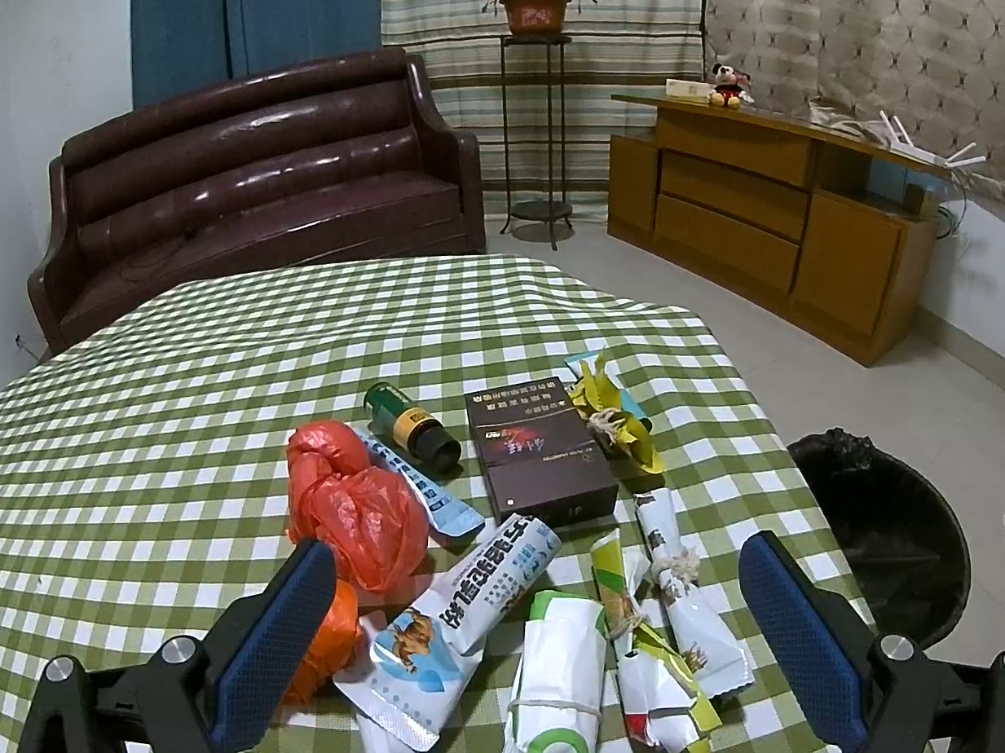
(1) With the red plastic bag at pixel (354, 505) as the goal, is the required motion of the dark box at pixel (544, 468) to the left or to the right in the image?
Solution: left
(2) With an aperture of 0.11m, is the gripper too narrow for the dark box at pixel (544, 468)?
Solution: No
